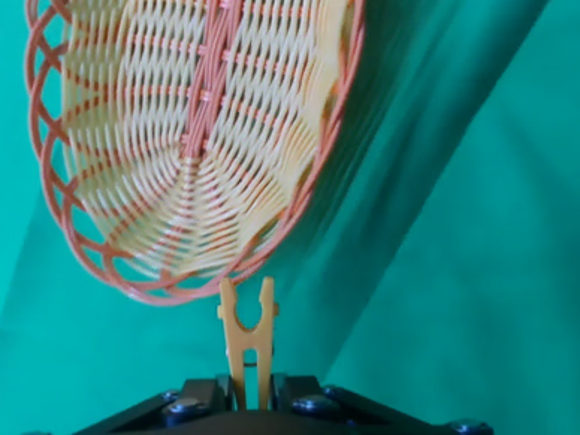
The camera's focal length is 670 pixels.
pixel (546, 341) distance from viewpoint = 10.4 in
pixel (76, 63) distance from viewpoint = 11.9 in
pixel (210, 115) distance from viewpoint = 11.6 in
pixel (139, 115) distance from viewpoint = 12.2 in
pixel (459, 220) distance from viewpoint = 10.5 in
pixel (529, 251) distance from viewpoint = 10.2 in
